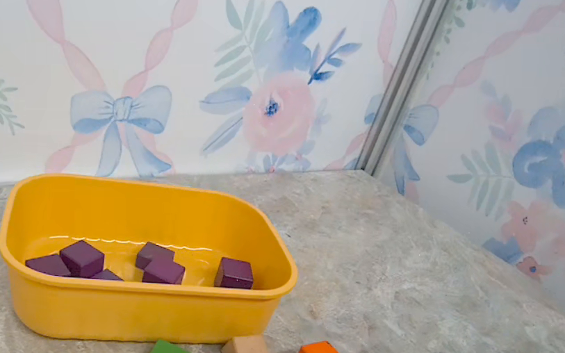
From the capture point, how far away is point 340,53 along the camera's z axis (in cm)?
82.0

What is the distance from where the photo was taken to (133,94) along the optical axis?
0.605 m

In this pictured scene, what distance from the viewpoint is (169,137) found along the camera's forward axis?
667 millimetres

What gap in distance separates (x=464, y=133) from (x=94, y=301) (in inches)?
27.40

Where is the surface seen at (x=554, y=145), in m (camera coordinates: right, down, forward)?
(0.359, -0.028, 0.768)

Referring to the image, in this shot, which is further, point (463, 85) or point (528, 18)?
point (463, 85)

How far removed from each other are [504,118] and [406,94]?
160 mm

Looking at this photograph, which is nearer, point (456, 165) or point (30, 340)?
point (30, 340)

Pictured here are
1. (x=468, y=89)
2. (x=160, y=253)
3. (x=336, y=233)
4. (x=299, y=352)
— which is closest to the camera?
(x=299, y=352)

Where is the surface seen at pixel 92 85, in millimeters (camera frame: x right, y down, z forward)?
(-235, -105, 565)

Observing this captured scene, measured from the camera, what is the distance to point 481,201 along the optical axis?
0.832 m

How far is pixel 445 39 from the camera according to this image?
887mm

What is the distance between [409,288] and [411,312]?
5.1cm

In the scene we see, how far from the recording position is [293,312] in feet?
1.510

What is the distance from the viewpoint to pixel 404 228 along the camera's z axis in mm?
728

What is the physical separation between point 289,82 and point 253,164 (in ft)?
0.420

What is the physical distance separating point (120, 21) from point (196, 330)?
373 mm

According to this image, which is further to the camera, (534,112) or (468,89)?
(468,89)

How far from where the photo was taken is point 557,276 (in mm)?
751

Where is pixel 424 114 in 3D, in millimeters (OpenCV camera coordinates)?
(226, -88, 904)

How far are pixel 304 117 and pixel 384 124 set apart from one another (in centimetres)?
17.6

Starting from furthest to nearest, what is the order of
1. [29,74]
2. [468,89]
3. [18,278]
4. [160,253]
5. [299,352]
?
[468,89], [29,74], [160,253], [299,352], [18,278]

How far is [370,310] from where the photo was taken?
1.670 feet
